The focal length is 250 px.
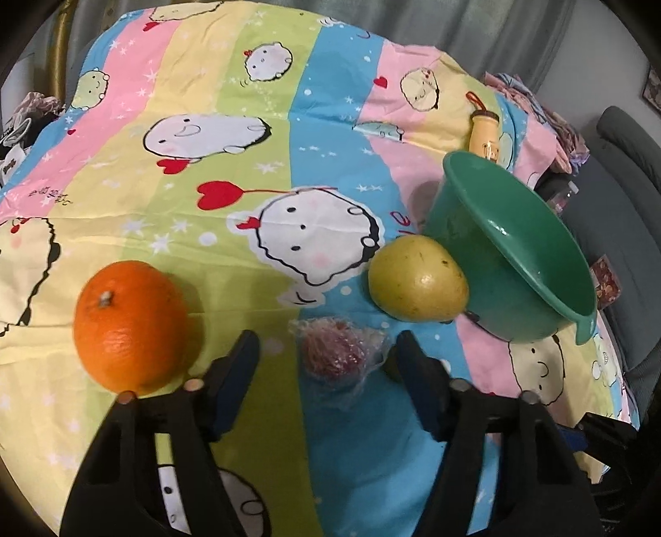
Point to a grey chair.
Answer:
[620,186]

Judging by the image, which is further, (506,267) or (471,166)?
(471,166)

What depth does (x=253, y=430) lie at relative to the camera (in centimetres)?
10.0

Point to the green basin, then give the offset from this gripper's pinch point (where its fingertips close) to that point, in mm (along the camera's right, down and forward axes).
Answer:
(508, 306), offset (122, -10, 11)

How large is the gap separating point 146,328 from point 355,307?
0.12 m

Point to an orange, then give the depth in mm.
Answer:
(130, 326), 74 mm

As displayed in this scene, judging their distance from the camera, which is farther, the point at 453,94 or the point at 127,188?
the point at 453,94

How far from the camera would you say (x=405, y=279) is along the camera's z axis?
13.6cm

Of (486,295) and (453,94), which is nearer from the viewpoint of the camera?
(486,295)

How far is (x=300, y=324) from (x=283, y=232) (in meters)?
0.08

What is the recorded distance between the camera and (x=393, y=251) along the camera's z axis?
0.14 meters

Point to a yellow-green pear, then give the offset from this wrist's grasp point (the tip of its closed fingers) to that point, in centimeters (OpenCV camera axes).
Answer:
[417, 279], offset (4.7, -3.0, 0.3)

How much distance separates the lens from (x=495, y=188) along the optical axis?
0.821ft

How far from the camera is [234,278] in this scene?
0.15m

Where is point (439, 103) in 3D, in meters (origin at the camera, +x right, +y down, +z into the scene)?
(0.213, -0.329, 0.386)

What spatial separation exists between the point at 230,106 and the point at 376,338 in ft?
1.31

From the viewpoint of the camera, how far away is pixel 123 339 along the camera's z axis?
2.80 inches

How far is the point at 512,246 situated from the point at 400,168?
181 mm

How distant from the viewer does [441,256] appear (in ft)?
0.45

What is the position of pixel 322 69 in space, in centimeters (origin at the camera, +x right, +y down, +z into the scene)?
(-1.5, -33.2, 32.3)

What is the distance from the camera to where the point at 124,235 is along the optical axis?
0.14 m
